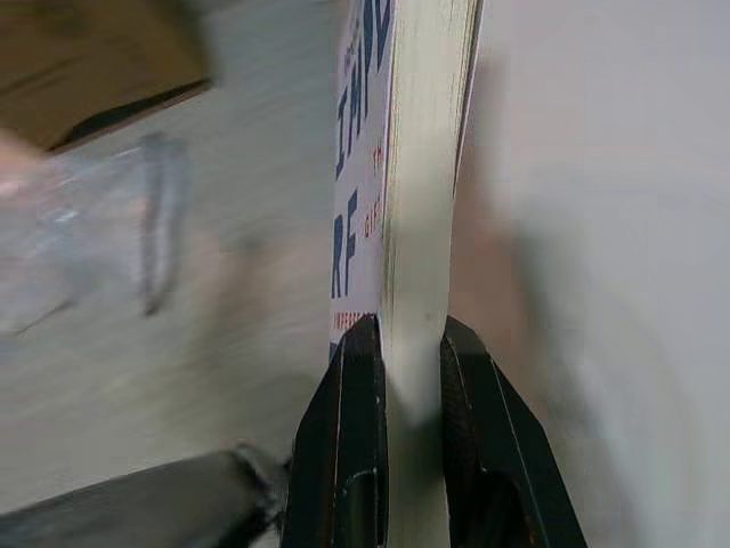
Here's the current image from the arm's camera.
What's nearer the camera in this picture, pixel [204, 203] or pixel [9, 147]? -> pixel [204, 203]
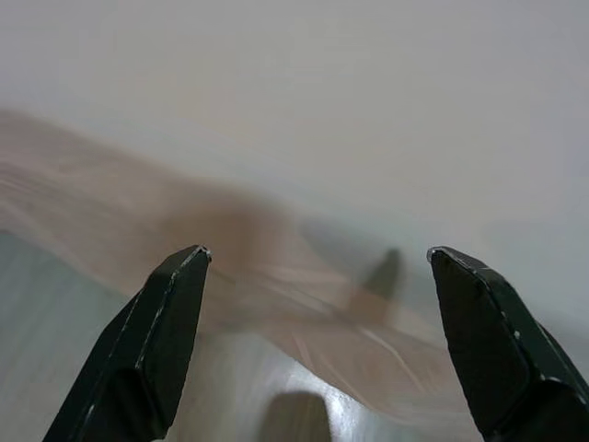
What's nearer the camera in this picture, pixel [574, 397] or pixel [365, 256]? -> pixel [574, 397]
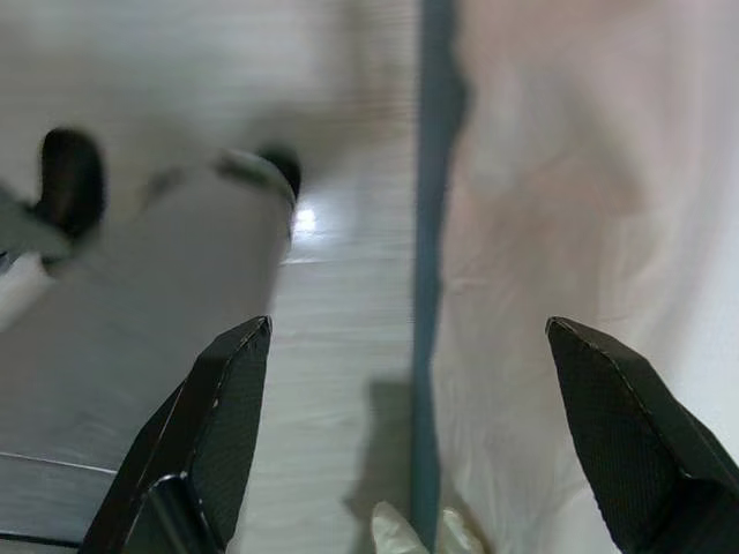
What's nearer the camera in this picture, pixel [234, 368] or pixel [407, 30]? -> pixel [234, 368]
